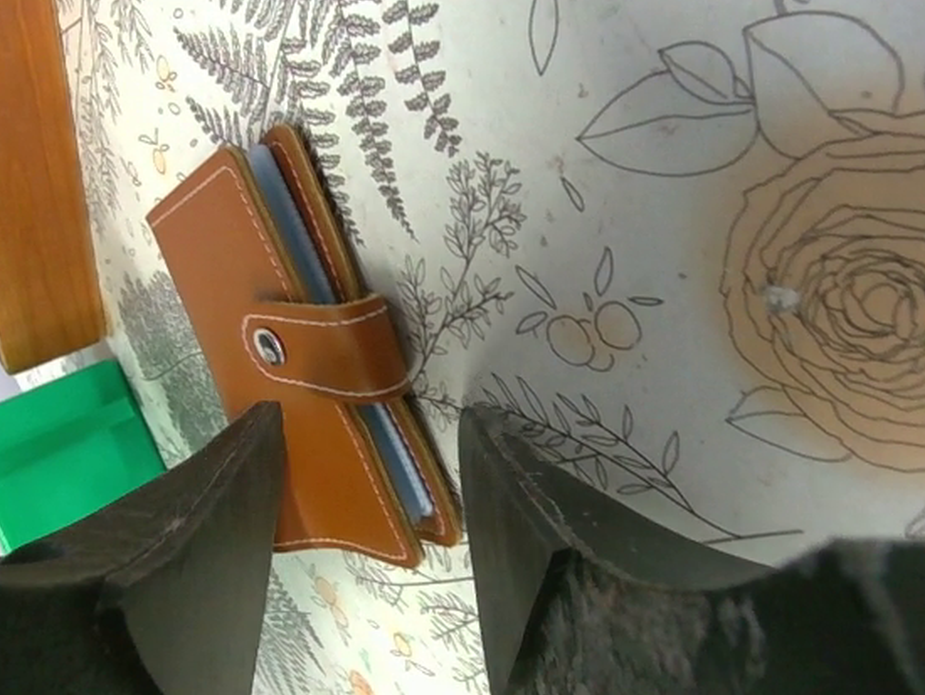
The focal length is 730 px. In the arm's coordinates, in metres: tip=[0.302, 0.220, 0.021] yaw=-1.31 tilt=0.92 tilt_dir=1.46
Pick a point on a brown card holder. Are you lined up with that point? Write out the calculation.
Brown card holder: at (311, 357)
Spot straight below the gripper: (435, 387)
Gap right in the image ≈ -0.023 m
Gap up in the image ≈ 0.003 m
Image right, in the arm's axes = (cos(yaw), sin(yaw)) = (cos(-1.31), sin(-1.31)) = (0.258, -0.966)
Image up, in the arm's axes = (-sin(yaw), cos(yaw)) = (0.966, 0.258)
Move = gap right · image right + gap up · image up = -0.023 · (0.258, -0.966) + 0.003 · (0.966, 0.258) = (-0.003, 0.023) m
New position = tip + move = (0.302, 0.220) + (-0.003, 0.023) = (0.299, 0.243) m
Distance to move = √((-0.003)² + 0.023²) = 0.023 m
Lined up (within 0.02 m)? 0.023 ≥ 0.02, so no
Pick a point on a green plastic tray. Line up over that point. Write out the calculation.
Green plastic tray: at (58, 451)
Spot straight below the gripper: (435, 387)
Gap right in the image ≈ -0.197 m
Gap up in the image ≈ -0.131 m
Image right, in the arm's axes = (cos(yaw), sin(yaw)) = (cos(-1.31), sin(-1.31)) = (0.258, -0.966)
Image up, in the arm's axes = (-sin(yaw), cos(yaw)) = (0.966, 0.258)
Move = gap right · image right + gap up · image up = -0.197 · (0.258, -0.966) + (-0.131) · (0.966, 0.258) = (-0.177, 0.157) m
New position = tip + move = (0.302, 0.220) + (-0.177, 0.157) = (0.125, 0.377) m
Distance to move = √((-0.177)² + 0.157²) = 0.237 m
Lined up before moving (within 0.02 m)? 0.237 ≥ 0.02, so no
